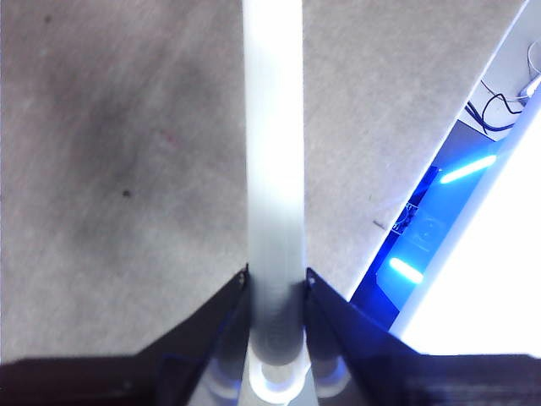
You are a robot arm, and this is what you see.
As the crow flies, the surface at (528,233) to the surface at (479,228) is 1.2 inches.
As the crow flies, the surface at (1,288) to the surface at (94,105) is 5.1 inches.
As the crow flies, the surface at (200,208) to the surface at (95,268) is 2.9 inches.
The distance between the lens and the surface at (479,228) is 9.5 inches.
